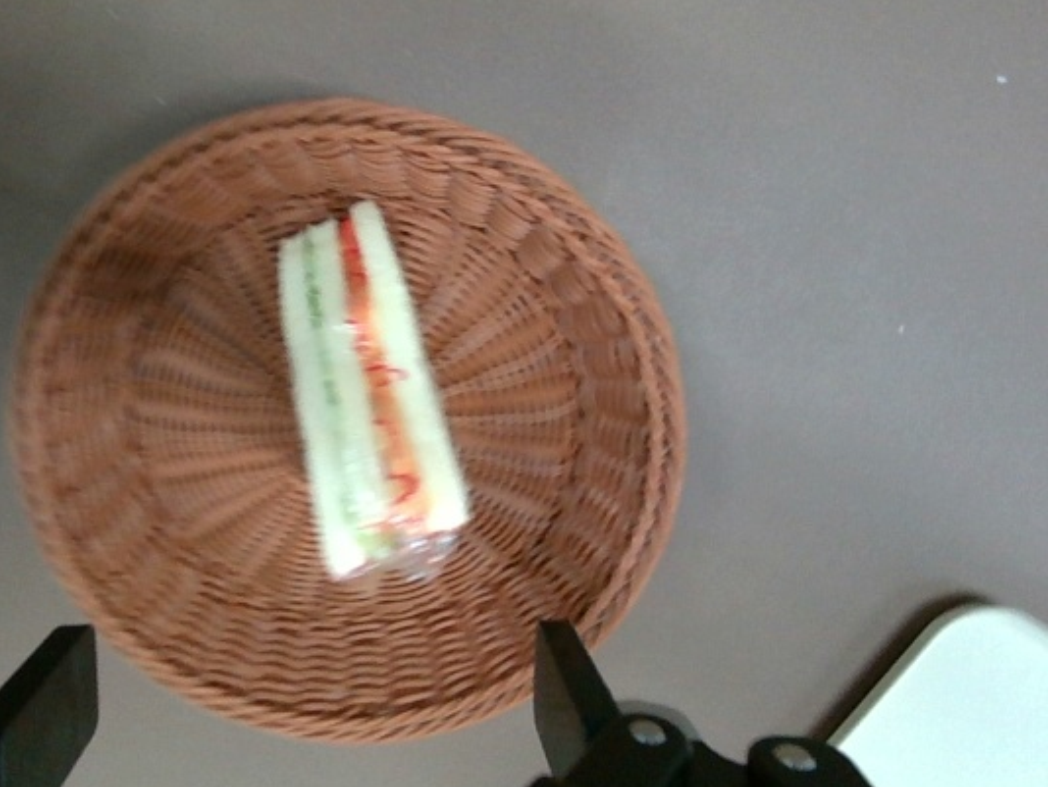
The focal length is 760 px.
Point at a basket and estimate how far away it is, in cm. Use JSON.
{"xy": [165, 501], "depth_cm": 38.0}
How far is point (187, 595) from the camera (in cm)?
37.9
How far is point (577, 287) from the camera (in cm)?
32.8
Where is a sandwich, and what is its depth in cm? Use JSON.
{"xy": [371, 387], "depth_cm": 28.1}
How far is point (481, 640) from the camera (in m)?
0.373
